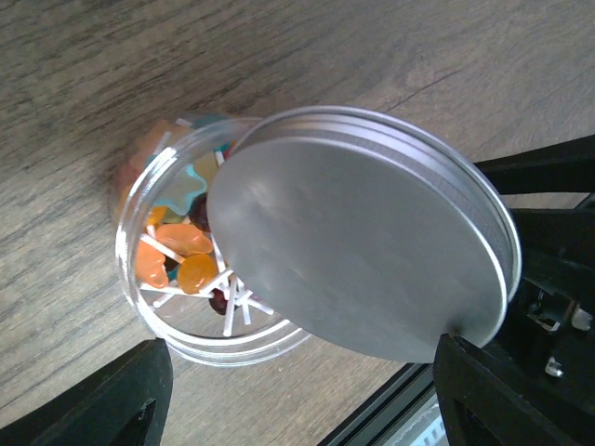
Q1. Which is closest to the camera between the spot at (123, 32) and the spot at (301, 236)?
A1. I'd say the spot at (301, 236).

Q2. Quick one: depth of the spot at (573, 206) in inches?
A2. That's 13.0 in.

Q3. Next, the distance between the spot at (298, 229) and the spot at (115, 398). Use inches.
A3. Best guess: 2.1 in.

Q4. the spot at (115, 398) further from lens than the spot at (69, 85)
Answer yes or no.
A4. no

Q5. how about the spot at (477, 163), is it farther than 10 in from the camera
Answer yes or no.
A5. no

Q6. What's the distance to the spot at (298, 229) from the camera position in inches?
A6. Roughly 3.7 in from the viewpoint.

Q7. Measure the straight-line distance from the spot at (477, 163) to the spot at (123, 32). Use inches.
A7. They're about 5.3 in apart.

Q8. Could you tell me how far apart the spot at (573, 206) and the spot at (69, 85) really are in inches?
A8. Close to 15.4 in.

